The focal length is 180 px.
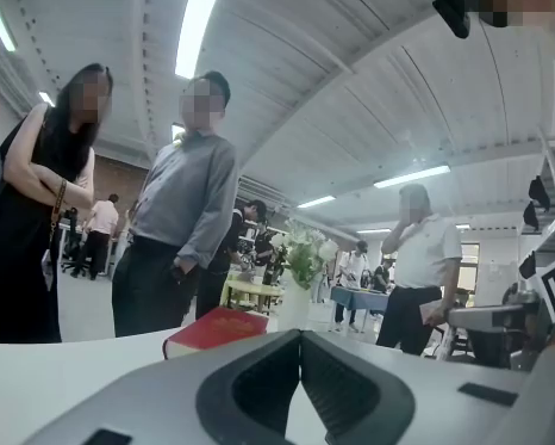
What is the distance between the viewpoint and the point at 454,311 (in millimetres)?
147

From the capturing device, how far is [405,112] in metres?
1.641

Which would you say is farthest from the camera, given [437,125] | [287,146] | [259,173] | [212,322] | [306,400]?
[259,173]

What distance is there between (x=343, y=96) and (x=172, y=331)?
7.855 ft

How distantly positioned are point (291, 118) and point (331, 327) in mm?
3080

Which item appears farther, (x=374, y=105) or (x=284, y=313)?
(x=374, y=105)

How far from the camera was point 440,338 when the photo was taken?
4.755 ft

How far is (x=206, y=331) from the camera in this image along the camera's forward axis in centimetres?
33.0

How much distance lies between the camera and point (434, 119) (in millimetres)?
1539

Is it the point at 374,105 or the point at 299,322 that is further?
the point at 374,105

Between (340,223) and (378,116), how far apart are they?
316.5 cm

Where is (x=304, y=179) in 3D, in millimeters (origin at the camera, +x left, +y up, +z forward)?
(-566, 932, 3824)

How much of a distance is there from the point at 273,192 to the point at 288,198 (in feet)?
1.696

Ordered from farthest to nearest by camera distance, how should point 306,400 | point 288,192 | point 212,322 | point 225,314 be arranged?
point 288,192 > point 225,314 > point 212,322 > point 306,400

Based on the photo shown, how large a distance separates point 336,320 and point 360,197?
2.731m

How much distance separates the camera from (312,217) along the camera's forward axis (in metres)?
4.888

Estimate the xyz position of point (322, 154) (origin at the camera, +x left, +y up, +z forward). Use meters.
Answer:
(-0.720, 1.139, 2.866)

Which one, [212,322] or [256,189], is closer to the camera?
[212,322]

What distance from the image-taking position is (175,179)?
2.220 feet

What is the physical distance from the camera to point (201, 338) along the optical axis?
294 mm

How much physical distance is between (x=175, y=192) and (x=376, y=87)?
207.8 centimetres

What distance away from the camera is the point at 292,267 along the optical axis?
0.420 meters

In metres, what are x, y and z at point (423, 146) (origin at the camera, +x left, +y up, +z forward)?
(-1.978, 1.128, 1.973)
